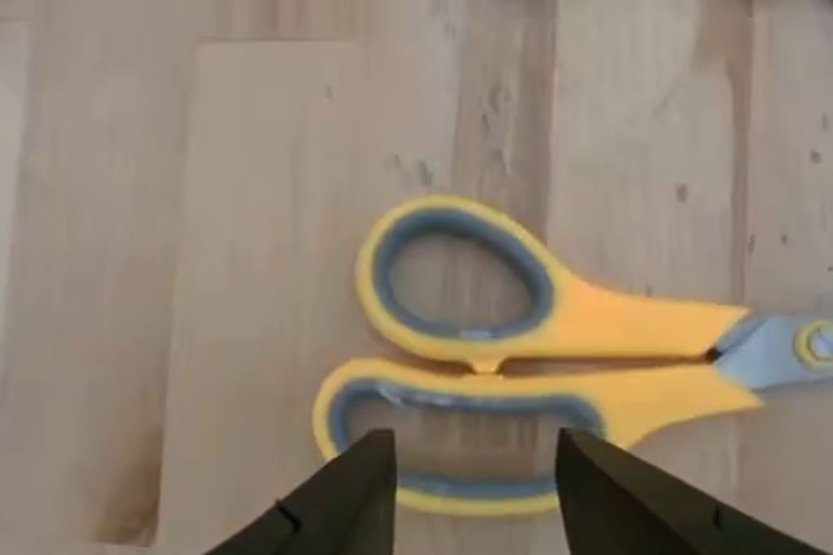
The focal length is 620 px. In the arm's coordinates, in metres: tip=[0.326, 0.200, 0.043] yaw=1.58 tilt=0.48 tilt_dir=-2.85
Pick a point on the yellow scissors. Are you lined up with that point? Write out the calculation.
Yellow scissors: at (736, 353)
Where the gripper would land: (480, 443)
Gap right in the image: about 0.056 m
Gap up in the image: about 0.020 m
Image right, in the arm's axes = (cos(yaw), sin(yaw)) = (cos(1.58), sin(1.58)) = (-0.009, 1.000)
Image up, in the arm's axes = (-sin(yaw), cos(yaw)) = (-1.000, -0.009)
Move = gap right * image right + gap up * image up = 0.056 * (-0.009, 1.000) + 0.020 * (-1.000, -0.009) = (-0.021, 0.056) m
Target = tip + move = (0.326, 0.200) + (-0.021, 0.056) = (0.305, 0.256) m
Length of the move = sqrt((-0.021)^2 + 0.056^2) = 0.060 m
Lined up (within 0.02 m)? 0.060 >= 0.02, so no
